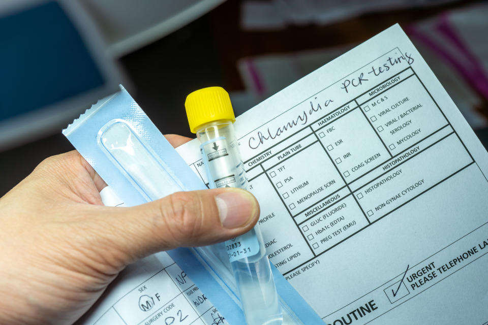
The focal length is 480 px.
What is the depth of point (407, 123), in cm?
19.4
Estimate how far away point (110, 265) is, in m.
0.17
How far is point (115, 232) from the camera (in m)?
0.17
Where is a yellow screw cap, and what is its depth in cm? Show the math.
Position in the image: (208, 107)
Edges: (186, 113), (230, 100)
Size in pixels = sqrt((230 - 186)^2 + (113 - 100)^2) = 46 px
True size: about 1.7 cm
Depth = focal length * true size / size in pixels = 480 * 1.7 / 46 = 17.7 cm
